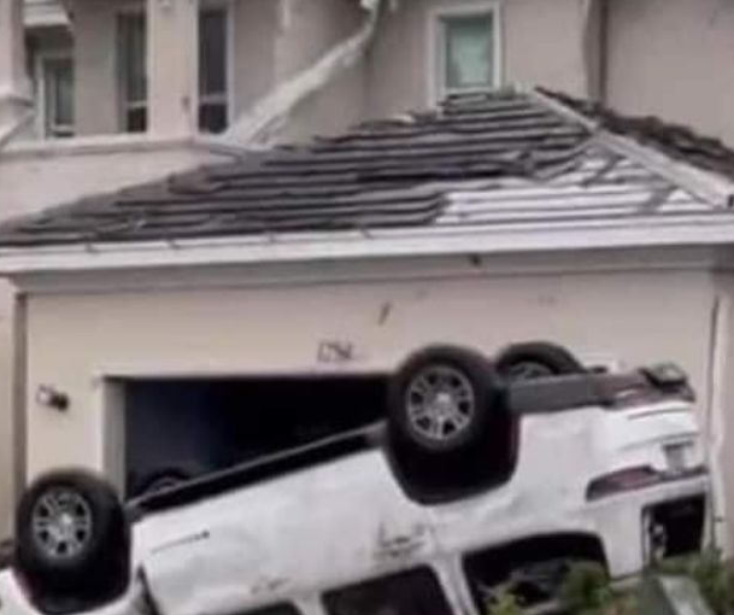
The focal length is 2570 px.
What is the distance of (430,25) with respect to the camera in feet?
84.5

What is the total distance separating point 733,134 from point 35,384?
7058mm

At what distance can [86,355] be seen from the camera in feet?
71.4

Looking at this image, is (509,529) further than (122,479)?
No

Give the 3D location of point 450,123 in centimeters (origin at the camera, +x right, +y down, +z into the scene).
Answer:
(72, -158, 2224)

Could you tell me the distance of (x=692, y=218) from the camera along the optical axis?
18.5 meters

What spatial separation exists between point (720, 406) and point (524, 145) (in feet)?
10.2

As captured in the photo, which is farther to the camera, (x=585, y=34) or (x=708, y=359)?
(x=585, y=34)

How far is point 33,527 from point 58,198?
6.84m

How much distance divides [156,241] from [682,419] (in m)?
5.02

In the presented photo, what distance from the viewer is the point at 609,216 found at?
61.8 feet

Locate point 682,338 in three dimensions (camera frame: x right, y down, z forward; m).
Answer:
(2.33, 0.23, 19.07)

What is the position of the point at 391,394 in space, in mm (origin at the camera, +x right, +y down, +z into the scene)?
(164, 593, 17481)

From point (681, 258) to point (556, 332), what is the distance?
118cm

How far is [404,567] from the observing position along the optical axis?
17.6 meters

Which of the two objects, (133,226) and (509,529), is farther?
(133,226)

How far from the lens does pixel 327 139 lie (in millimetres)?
24065

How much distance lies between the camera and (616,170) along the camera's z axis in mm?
19638

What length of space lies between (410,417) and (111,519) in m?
2.38

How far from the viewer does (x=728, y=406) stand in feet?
62.8

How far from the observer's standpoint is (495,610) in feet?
56.0
